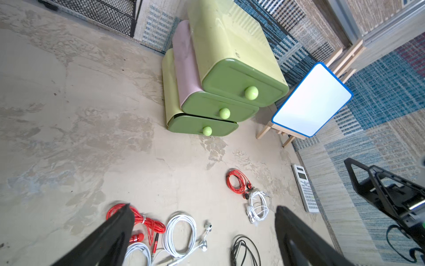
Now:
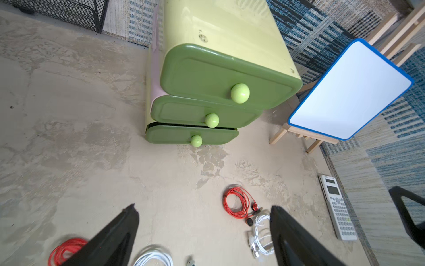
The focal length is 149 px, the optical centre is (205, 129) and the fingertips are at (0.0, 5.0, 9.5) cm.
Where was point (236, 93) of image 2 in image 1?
[249, 92]
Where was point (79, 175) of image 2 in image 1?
[118, 155]
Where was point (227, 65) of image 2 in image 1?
[249, 73]
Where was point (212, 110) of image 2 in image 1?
[225, 105]
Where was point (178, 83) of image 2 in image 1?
[214, 83]
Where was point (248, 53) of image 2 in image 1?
[259, 66]
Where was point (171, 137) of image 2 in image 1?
[188, 127]
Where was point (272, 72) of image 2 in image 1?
[273, 80]
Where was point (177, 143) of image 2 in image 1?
[190, 133]
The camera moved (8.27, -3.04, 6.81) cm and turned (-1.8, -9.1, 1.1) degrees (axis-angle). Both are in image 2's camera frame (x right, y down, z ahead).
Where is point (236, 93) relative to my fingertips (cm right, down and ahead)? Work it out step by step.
In image 1: (249, 92)
Lens distortion: small
Corrected for the turn = (249, 92) rotated by (1.8, 9.1, -1.1) degrees = (276, 83)
Shift in x = 276 - 236 = 40 px
Pixels from centre = 276 - 205 = 71 px
Depth = (focal length × move right - pixels from centre × move ahead) / shift = (149 × 8.27 - 71 × 6.81) / 40 = (1232.23 - 483.51) / 40 = 748.72 / 40 = 18.7 cm
Right of the camera ≈ 3.9 cm
Down from the camera ≈ -4.2 cm
From the fingertips = (right, down, depth) - fingertips = (3.9, -4.2, 18.7) - (0.0, 5.0, 9.5) = (3.9, -9.2, 9.2) cm
Would the fingertips close on that exact spot? no
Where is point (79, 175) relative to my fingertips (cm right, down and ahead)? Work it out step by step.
In image 1: (118, 155)
Lens distortion: small
Corrected for the turn = (118, 155) rotated by (1.8, 9.1, -1.1) degrees = (148, 150)
Shift in x = 148 - 79 = 69 px
Pixels from centre = 148 - 205 = -57 px
Depth = (focal length × move right - pixels from centre × move ahead) / shift = (149 × 8.27 - (-57) × 6.81) / 69 = (1232.23 - (-388.17)) / 69 = 1620.4 / 69 = 23.5 cm
Right of the camera ≈ -19.9 cm
Down from the camera ≈ 6.9 cm
From the fingertips = (right, down, depth) - fingertips = (-19.9, 6.9, 23.5) - (0.0, 5.0, 9.5) = (-19.9, 1.9, 14.0) cm
Would the fingertips close on that exact spot? no
